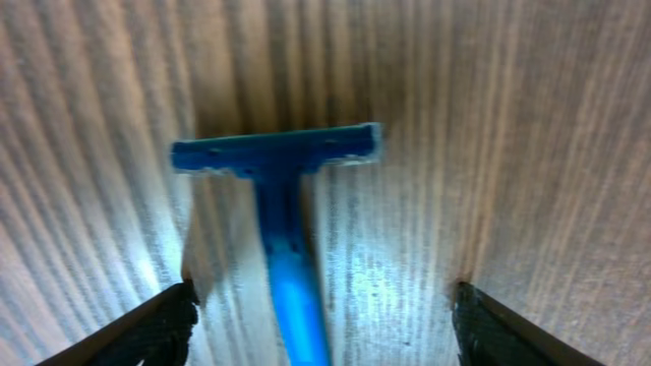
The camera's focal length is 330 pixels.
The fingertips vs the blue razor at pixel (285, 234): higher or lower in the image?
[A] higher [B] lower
B
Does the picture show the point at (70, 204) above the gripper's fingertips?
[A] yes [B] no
A
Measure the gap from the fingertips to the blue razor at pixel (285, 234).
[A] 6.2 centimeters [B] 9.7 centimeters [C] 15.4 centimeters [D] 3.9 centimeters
D
